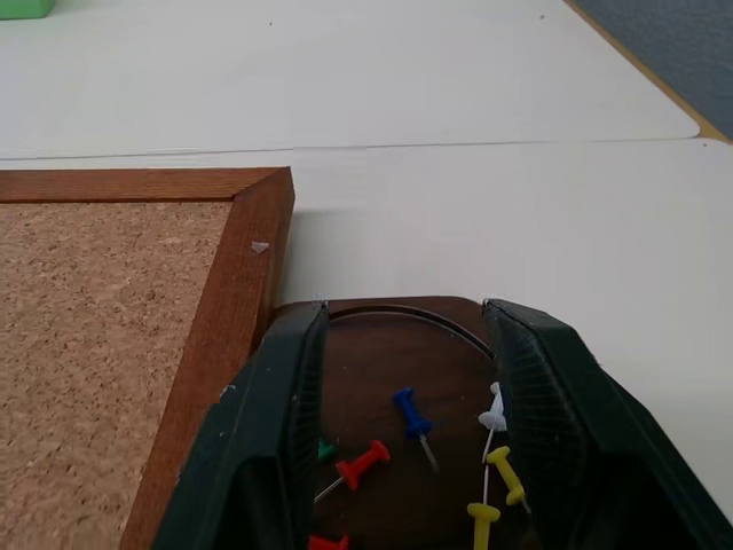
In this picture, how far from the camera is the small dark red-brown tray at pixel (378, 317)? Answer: About 16 cm from the camera.
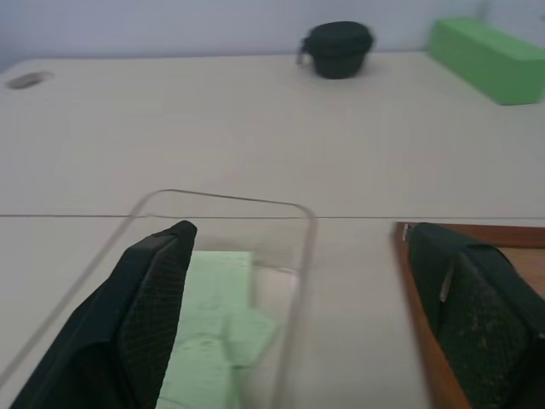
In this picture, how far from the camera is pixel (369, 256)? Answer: About 22 cm from the camera.
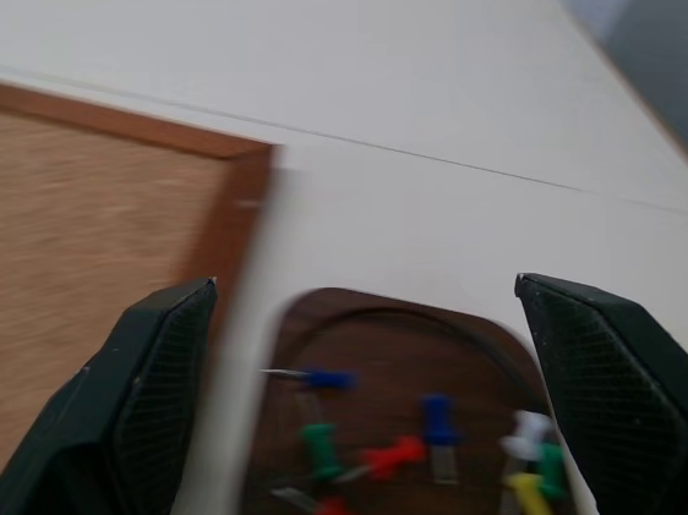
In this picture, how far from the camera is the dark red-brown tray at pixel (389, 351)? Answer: About 16 cm from the camera.
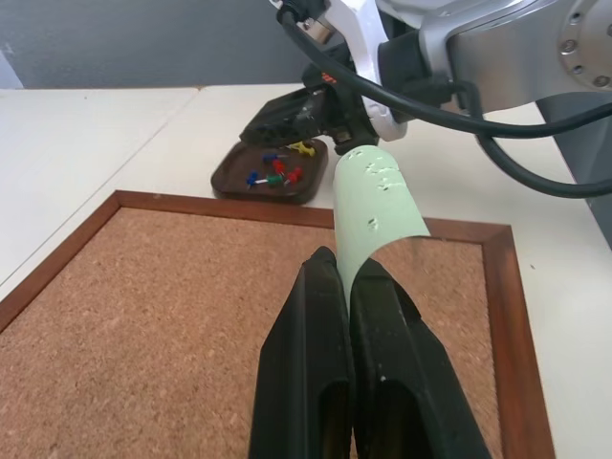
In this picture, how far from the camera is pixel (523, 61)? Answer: About 18 cm from the camera.
